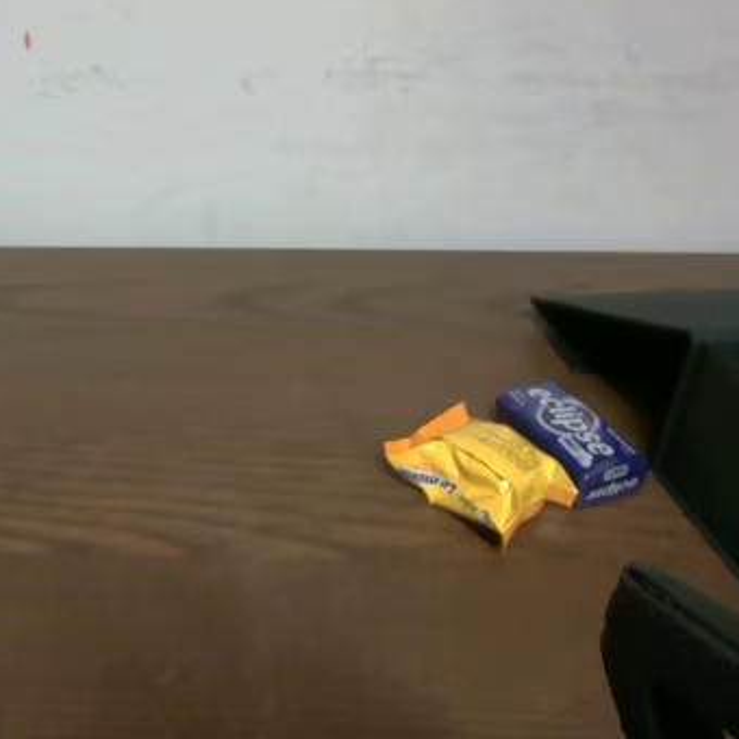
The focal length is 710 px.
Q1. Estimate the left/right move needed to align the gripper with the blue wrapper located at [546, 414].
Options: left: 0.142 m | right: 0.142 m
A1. right: 0.142 m

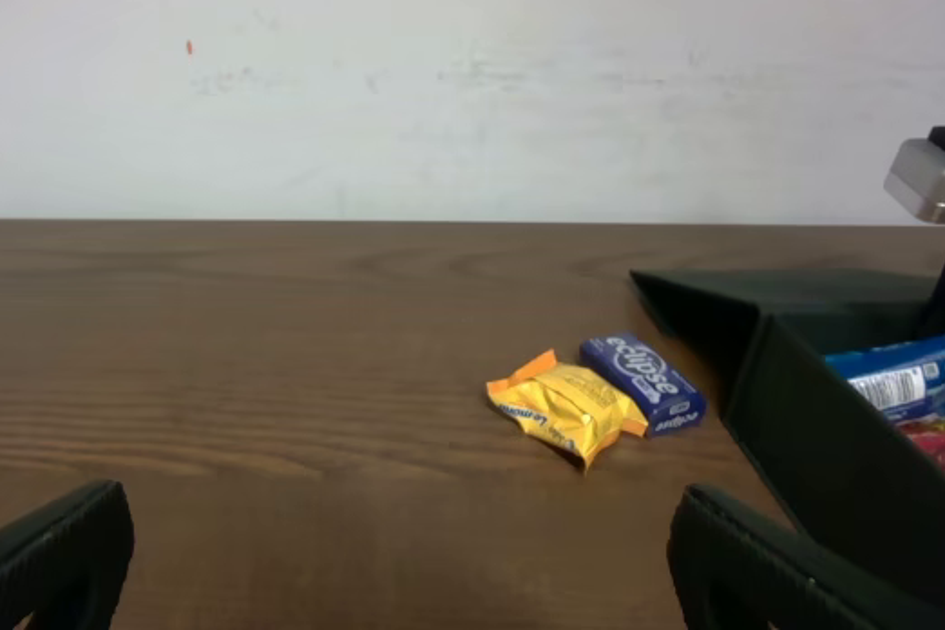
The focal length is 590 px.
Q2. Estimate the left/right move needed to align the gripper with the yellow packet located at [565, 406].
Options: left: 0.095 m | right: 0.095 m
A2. right: 0.095 m

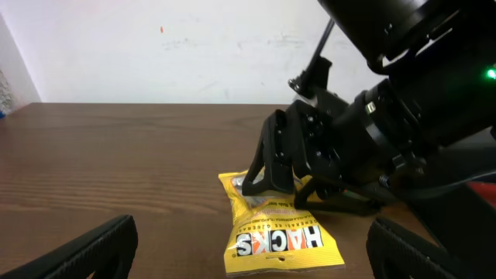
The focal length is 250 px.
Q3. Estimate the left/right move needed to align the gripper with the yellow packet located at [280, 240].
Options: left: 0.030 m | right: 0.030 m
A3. right: 0.030 m

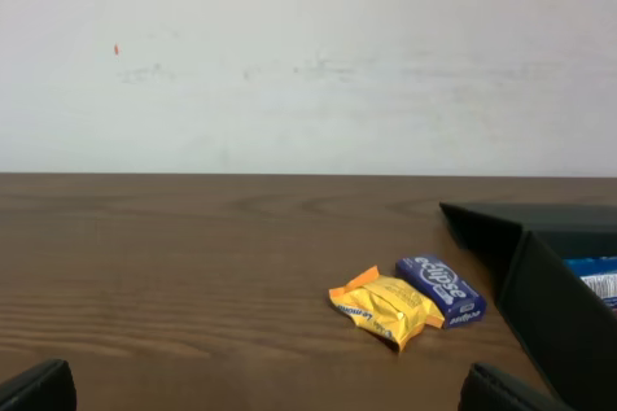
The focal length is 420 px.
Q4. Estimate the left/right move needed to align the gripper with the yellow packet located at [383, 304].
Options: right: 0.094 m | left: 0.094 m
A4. right: 0.094 m

